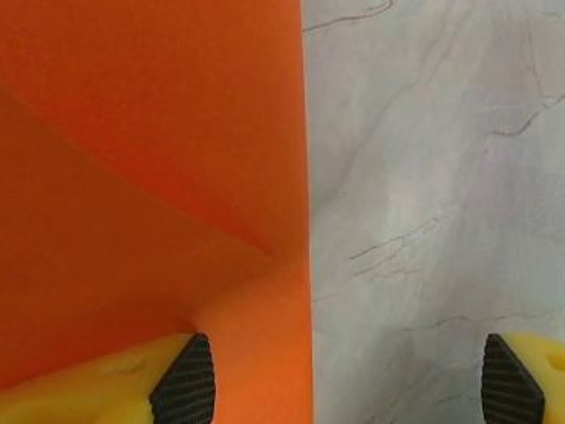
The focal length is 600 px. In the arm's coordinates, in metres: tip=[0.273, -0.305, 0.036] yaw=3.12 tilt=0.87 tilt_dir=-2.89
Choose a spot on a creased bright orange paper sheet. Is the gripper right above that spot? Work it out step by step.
Creased bright orange paper sheet: pixel (84, 169)
Going straight down, the gripper lands at: (262, 320)
Error right in the image ≈ -0.028 m
Error up in the image ≈ 0.034 m
Image right, in the arm's axes = (cos(yaw), sin(yaw)) = (cos(3.12), sin(3.12)) = (-1.000, 0.022)
Image up, in the arm's axes = (-sin(yaw), cos(yaw)) = (-0.022, -1.000)
Move = error right × image right + error up × image up = -0.028 × (-1.000, 0.022) + 0.034 × (-0.022, -1.000) = (0.027, -0.035) m
Goal = tip + move = (0.273, -0.305) + (0.027, -0.035) = (0.300, -0.340) m
Length of the move = √(0.027² + (-0.035)²) = 0.044 m
Lined up (within 0.02 m)? 0.044 ≥ 0.02, so no
